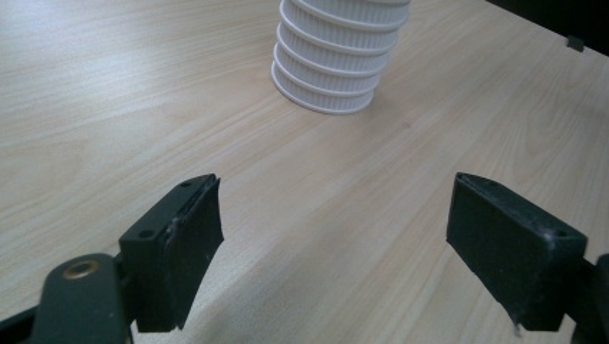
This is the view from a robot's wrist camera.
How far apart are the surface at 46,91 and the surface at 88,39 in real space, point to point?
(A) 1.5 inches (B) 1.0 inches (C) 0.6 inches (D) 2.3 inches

(D) 2.3 inches

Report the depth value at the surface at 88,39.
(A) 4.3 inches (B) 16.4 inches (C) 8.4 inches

(C) 8.4 inches

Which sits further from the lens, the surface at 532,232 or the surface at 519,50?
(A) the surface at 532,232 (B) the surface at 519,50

(B) the surface at 519,50

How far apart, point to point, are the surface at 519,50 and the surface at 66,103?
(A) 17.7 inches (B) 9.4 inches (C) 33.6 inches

(A) 17.7 inches

